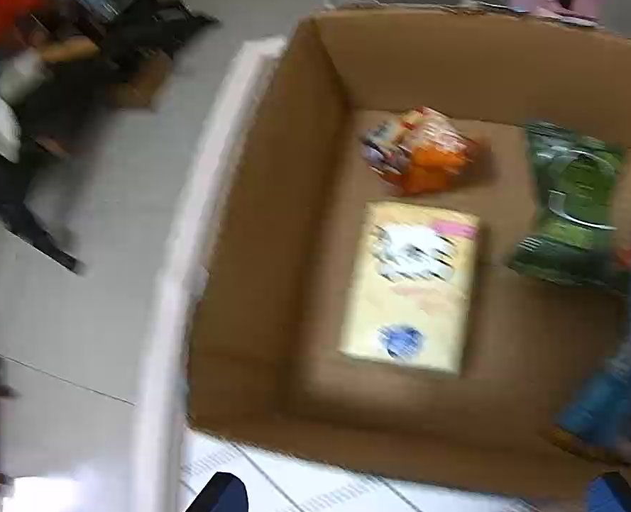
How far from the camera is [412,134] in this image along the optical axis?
0.262 meters

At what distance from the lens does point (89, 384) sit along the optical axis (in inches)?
49.24

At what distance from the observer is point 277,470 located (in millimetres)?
278

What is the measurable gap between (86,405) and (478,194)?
1381 millimetres

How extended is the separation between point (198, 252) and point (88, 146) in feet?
5.298

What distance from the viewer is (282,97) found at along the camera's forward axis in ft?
0.820

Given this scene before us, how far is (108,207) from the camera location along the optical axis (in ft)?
4.753

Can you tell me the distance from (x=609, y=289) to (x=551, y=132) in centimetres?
11.8

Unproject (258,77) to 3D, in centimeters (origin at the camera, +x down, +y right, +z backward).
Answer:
(-17.6, -6.2, -40.4)

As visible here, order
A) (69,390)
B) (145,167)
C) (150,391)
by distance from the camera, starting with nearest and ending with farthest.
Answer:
1. (150,391)
2. (69,390)
3. (145,167)

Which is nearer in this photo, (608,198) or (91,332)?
(608,198)

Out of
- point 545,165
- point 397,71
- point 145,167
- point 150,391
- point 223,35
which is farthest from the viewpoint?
point 223,35

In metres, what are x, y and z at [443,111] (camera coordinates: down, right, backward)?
(-0.114, 0.091, -0.313)

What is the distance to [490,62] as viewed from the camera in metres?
0.251

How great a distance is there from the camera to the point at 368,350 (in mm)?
228

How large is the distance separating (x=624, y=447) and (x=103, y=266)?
1.488m

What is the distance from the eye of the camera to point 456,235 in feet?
0.772

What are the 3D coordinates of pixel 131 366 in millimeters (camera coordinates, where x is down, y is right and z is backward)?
(299, -568, -1211)

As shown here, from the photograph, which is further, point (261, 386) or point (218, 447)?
point (218, 447)

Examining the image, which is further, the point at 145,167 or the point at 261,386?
the point at 145,167

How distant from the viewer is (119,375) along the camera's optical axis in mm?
1217

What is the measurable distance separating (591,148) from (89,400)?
145.0cm

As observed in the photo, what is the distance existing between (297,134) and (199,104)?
1341 mm
